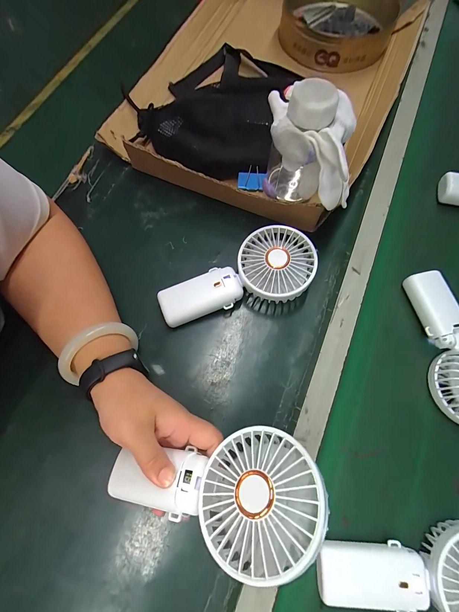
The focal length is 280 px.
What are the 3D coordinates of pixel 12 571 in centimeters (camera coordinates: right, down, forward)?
(-19.6, 24.0, 25.6)

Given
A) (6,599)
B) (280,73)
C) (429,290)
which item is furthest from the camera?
(280,73)

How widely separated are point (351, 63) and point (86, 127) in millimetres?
1535

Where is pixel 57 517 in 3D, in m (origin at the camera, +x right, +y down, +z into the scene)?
(-0.164, 0.202, 0.271)

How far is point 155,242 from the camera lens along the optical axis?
372 mm

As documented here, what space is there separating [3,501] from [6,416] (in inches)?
3.08

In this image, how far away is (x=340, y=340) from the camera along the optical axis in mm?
341

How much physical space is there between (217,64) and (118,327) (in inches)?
18.31

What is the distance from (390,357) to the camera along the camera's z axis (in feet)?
1.145

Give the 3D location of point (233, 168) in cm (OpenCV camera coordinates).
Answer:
(0.5, -18.9, 38.9)

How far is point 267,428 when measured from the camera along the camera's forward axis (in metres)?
0.218

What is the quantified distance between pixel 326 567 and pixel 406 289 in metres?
0.315

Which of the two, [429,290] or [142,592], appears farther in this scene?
[429,290]

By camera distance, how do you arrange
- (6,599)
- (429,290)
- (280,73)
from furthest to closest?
(280,73) → (429,290) → (6,599)

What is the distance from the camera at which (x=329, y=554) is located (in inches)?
10.33

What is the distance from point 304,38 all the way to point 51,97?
163.3 centimetres

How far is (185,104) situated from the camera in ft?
1.227

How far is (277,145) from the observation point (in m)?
0.272

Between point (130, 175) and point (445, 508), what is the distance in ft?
1.804

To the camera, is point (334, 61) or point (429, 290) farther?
point (334, 61)

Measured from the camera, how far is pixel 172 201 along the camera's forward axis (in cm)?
39.1

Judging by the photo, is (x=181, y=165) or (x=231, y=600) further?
(x=181, y=165)

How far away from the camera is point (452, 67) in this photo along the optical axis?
0.542 m
